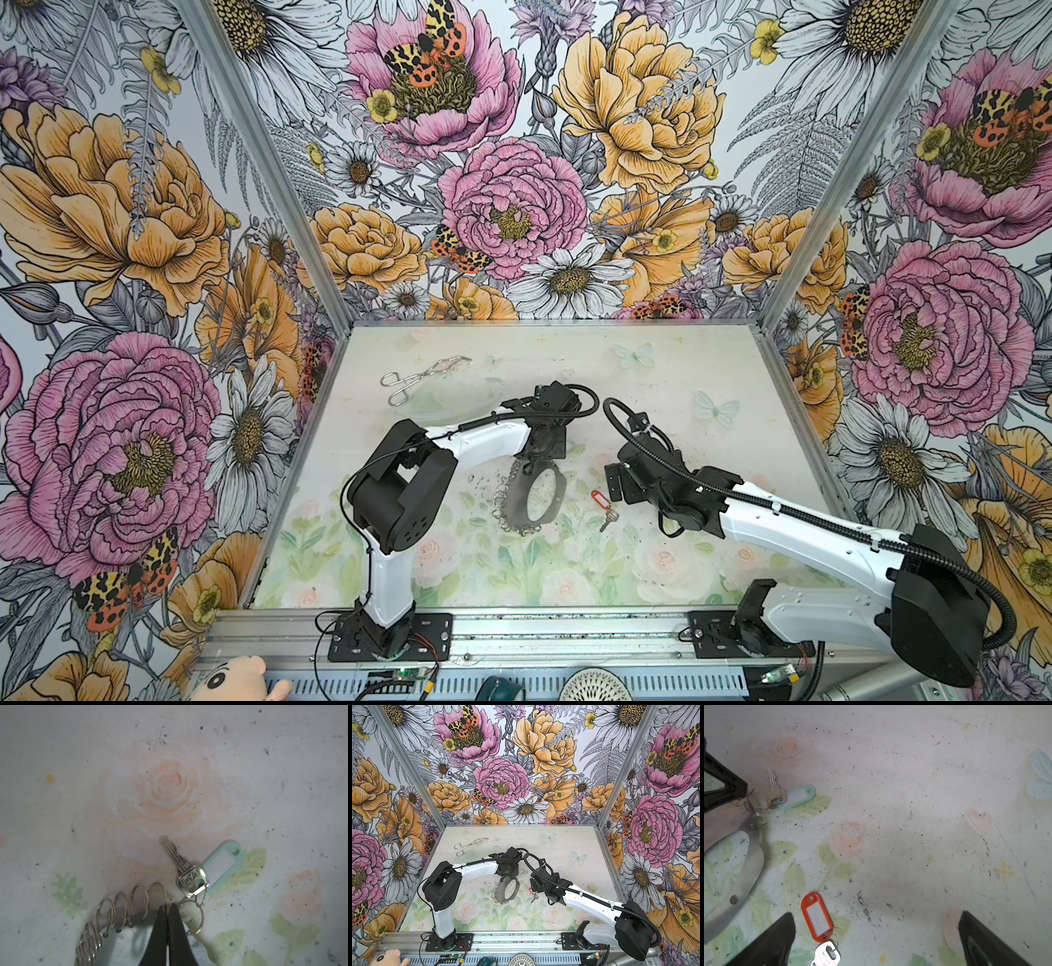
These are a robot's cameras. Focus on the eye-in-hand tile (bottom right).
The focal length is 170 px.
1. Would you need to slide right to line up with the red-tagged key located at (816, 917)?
nope
